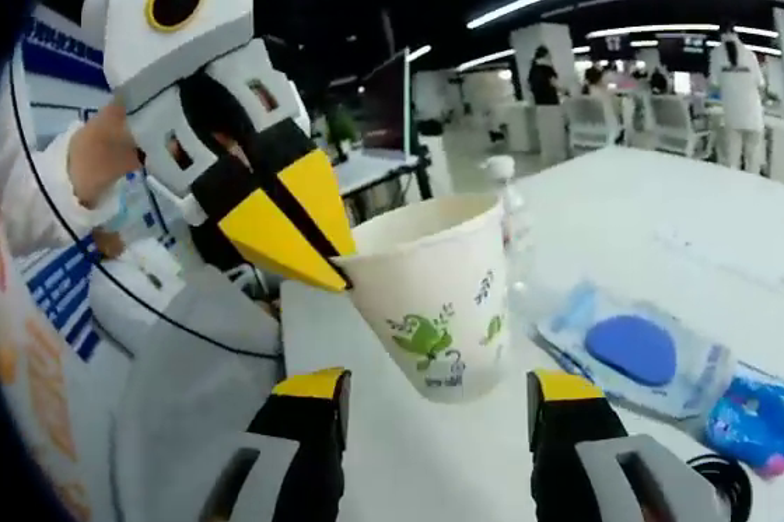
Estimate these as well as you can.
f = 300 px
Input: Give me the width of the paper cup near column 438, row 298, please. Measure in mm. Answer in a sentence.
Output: Side to side, the width of the paper cup near column 438, row 298 is about 57 mm.
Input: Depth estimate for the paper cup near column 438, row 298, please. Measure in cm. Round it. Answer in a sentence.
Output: Relative to the camera, the paper cup near column 438, row 298 sits at a depth of 9 cm.
